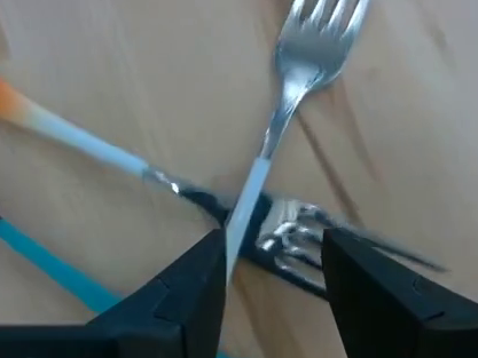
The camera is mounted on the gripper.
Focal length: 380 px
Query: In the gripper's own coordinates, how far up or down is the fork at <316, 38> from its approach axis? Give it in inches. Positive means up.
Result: 2.3
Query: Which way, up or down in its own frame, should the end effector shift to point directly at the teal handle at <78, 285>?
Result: down
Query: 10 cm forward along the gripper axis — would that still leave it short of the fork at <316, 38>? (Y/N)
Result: N
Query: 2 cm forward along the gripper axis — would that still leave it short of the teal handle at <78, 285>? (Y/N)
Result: N
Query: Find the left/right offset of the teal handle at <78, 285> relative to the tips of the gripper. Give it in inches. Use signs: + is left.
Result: 2.7
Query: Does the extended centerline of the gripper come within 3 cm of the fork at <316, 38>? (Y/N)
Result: N
